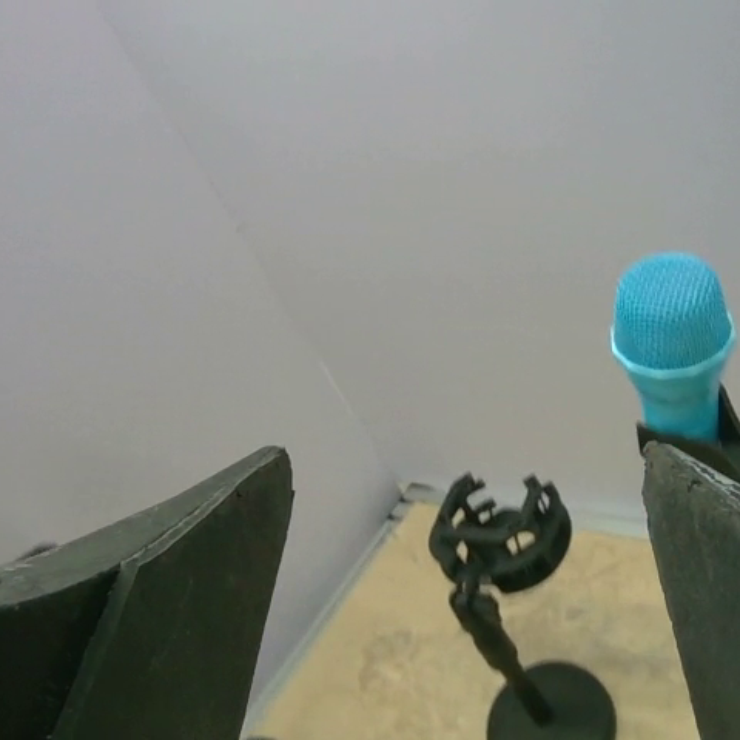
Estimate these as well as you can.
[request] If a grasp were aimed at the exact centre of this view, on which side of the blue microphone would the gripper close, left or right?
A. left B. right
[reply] A. left
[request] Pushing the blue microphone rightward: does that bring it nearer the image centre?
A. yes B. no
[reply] B. no
